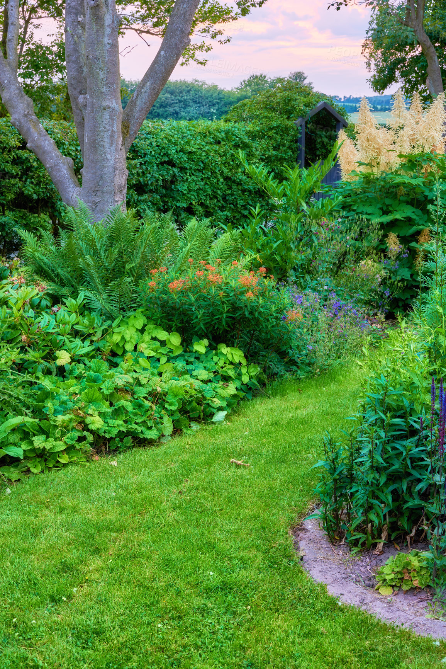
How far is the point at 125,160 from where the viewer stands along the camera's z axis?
669cm

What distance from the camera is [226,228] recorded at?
6.48m

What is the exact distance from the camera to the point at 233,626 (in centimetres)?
215

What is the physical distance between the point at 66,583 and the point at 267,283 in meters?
3.20

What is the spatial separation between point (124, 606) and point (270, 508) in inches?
41.0

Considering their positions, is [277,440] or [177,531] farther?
[277,440]

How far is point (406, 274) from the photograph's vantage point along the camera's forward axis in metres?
6.68

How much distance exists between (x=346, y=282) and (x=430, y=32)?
21374 mm

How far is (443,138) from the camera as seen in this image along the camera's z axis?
24.6ft

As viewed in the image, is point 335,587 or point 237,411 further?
point 237,411

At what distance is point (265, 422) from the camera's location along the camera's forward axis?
4195 mm

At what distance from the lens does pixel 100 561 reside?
2562 mm

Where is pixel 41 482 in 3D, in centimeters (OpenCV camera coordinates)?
(-119, 97, 340)

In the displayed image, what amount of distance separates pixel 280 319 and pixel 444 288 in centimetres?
207

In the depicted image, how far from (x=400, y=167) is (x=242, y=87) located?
48619mm

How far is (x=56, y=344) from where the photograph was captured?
4.36 metres

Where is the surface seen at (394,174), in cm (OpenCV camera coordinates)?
(233, -217, 703)

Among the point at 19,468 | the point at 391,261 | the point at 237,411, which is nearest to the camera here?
the point at 19,468

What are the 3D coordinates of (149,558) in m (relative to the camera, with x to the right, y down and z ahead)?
(-0.37, 1.12, 2.58)

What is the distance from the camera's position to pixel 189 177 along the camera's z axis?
1071 cm

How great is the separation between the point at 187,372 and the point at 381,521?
97.5 inches

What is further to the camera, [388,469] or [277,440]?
[277,440]

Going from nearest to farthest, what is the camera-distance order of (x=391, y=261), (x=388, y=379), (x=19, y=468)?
(x=388, y=379) < (x=19, y=468) < (x=391, y=261)
